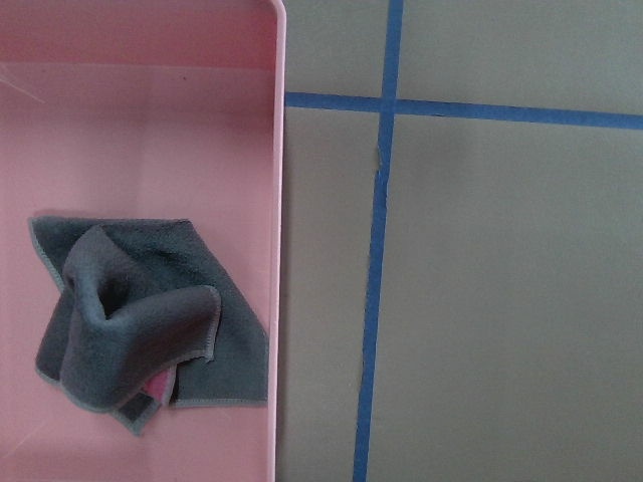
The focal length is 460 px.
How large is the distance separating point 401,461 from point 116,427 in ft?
0.70

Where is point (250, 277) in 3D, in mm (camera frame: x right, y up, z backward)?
(-52, -28, -336)

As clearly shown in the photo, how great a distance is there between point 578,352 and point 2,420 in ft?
1.41

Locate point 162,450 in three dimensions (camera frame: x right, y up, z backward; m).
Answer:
(-0.119, -0.157, -0.345)

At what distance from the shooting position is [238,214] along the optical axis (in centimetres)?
33.2

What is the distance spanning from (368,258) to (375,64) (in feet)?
0.45

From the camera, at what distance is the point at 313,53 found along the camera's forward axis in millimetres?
324

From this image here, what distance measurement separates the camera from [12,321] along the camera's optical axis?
336mm

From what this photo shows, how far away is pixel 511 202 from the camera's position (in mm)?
334

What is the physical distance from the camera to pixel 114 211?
13.02 inches

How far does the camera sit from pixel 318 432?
1.132 feet

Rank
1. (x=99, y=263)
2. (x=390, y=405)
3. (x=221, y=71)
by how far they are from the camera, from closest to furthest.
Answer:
(x=99, y=263) < (x=221, y=71) < (x=390, y=405)

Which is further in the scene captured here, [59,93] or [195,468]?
[195,468]

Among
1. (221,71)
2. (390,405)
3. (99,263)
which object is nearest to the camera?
(99,263)

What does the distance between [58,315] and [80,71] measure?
16.9cm

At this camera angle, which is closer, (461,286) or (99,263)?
(99,263)

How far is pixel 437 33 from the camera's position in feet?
1.06

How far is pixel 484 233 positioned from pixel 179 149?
22.6cm

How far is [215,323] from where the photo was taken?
326 mm

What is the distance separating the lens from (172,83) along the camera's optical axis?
32.3 cm

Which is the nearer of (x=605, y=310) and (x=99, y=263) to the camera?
(x=99, y=263)

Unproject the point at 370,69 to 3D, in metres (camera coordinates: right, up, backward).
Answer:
(0.033, 0.119, -0.325)

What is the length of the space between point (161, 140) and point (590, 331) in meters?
0.34
